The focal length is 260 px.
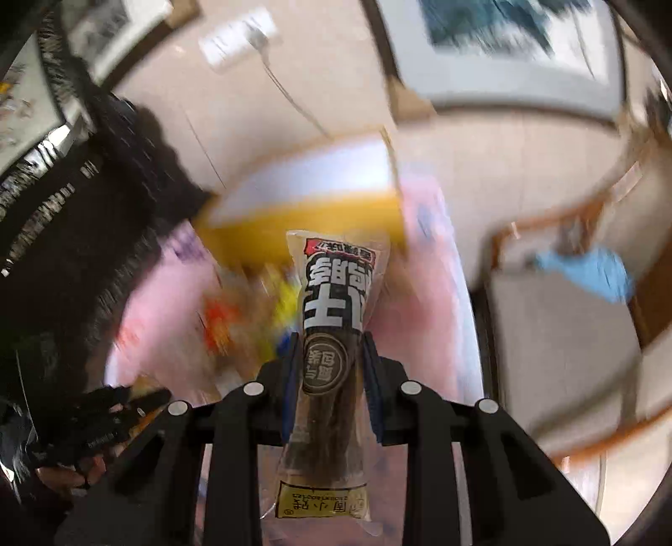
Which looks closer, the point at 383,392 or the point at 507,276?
the point at 383,392

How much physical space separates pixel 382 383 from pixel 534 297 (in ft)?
2.000

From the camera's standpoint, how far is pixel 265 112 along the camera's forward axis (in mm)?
475

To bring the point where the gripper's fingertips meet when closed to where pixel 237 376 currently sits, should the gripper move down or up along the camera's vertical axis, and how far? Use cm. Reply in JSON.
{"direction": "down", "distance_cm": 8.5}

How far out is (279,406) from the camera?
7.1 centimetres

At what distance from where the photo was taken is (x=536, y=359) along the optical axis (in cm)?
39.2

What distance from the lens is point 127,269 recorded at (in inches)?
19.08

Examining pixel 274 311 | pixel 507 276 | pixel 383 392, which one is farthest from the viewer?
pixel 507 276

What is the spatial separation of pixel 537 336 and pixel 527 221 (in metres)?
0.267

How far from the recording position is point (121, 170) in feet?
1.584

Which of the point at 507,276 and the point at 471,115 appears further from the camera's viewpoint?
the point at 507,276

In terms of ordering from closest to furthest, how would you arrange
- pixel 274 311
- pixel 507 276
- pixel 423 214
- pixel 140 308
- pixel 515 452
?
pixel 515 452 → pixel 274 311 → pixel 423 214 → pixel 140 308 → pixel 507 276

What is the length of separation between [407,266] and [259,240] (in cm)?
21.4

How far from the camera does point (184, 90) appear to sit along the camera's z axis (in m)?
0.418

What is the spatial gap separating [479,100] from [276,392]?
0.567 metres

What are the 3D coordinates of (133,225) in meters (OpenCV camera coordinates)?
(-0.536, -0.133, 0.536)

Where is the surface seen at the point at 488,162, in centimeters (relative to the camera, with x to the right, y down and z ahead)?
(36.8, -26.7, 49.3)

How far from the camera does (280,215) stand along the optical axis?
0.329 m

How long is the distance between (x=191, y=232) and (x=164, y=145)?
10.52 inches

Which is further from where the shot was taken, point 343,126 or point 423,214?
point 343,126

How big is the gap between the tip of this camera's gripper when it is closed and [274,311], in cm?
17.9

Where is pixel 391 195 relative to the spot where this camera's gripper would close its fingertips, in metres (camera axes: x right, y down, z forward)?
(0.066, -0.129, 0.156)

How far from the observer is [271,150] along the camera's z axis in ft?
1.809

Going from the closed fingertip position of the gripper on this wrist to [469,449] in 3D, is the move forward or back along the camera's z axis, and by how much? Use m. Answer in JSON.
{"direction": "back", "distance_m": 0.074}

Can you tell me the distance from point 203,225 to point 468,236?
2.215ft

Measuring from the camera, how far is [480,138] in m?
0.453

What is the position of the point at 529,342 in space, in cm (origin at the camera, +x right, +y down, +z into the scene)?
(42.0, 14.5, 42.1)
